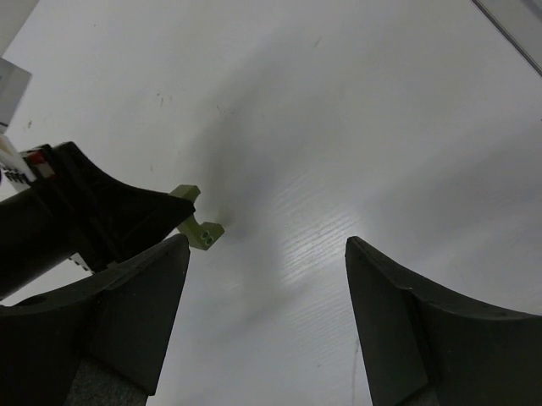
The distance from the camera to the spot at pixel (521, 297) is 247 mm.
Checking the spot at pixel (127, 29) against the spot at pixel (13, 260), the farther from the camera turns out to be the spot at pixel (127, 29).
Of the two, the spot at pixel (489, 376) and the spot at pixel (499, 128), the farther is the spot at pixel (499, 128).
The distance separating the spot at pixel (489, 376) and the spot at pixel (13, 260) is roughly 249 mm.
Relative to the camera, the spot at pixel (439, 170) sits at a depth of 270 mm.
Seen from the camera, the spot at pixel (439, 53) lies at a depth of 271 mm.
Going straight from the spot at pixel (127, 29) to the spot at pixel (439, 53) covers 374 mm.
